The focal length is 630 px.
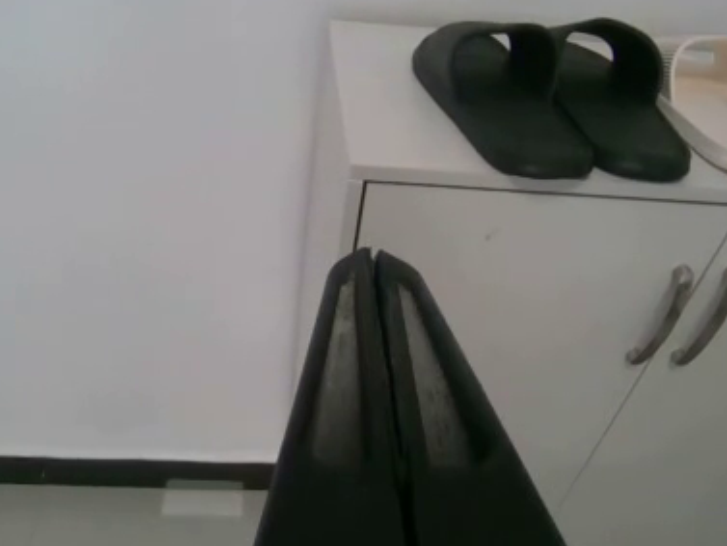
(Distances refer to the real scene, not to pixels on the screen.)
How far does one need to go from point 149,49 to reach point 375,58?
0.151m

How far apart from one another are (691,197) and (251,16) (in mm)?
264

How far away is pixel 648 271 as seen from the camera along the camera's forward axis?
0.288m

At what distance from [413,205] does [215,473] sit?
486 millimetres

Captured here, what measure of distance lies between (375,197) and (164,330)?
0.332m

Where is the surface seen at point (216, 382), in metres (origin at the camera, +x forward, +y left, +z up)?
(0.559, 0.135, -0.100)

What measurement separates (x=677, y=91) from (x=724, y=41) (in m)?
0.035

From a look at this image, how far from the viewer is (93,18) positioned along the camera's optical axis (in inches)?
14.52

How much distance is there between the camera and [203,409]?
1.907ft

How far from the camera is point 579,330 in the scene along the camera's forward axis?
0.306 metres

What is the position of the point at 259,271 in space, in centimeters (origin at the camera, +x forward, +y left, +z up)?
(48.8, 8.3, 0.1)

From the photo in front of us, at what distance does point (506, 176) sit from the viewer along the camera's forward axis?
0.246m

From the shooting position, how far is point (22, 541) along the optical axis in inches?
22.62

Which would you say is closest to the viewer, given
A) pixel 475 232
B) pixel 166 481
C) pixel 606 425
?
pixel 475 232

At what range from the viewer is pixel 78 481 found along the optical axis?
61.5cm

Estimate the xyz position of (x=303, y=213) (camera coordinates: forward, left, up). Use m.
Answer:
(0.462, 0.046, 0.044)

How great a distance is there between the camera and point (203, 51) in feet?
1.274

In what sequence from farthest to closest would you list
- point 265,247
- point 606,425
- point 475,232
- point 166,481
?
point 166,481 → point 265,247 → point 606,425 → point 475,232

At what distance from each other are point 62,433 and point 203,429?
5.33 inches

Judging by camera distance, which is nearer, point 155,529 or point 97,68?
point 97,68

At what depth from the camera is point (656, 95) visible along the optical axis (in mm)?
304

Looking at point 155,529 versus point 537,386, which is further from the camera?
point 155,529

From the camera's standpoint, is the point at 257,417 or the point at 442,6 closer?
the point at 442,6
